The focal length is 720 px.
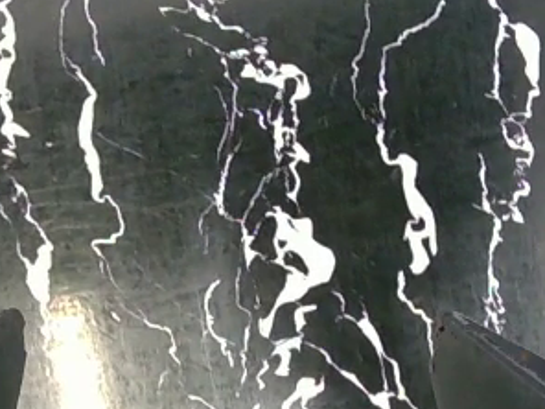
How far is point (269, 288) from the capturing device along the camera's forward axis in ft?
1.079

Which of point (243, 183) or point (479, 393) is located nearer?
point (479, 393)

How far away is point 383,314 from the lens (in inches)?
12.80

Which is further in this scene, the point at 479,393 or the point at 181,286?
the point at 181,286

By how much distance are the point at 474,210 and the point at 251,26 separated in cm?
12.8

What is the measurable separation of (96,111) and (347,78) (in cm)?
11.5

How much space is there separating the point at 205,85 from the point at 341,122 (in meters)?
0.064

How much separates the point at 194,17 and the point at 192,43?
0.038 ft

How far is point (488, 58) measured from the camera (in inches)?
12.51

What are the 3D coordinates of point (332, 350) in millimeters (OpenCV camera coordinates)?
(27, 67, 327)

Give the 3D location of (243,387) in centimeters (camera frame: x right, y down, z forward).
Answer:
(-1.4, 8.5, 33.2)

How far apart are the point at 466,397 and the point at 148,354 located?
0.753 feet

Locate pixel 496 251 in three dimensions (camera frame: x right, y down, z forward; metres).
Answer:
(0.097, 0.021, 0.320)

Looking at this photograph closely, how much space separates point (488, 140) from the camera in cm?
31.9

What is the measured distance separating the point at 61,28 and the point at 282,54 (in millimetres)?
104

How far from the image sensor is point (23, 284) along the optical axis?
339 millimetres

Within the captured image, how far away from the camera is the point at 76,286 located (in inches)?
13.27

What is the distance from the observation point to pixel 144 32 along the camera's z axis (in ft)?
1.083

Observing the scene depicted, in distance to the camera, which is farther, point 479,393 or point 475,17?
point 475,17

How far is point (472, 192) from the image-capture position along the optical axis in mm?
320

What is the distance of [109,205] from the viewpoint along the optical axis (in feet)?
1.096
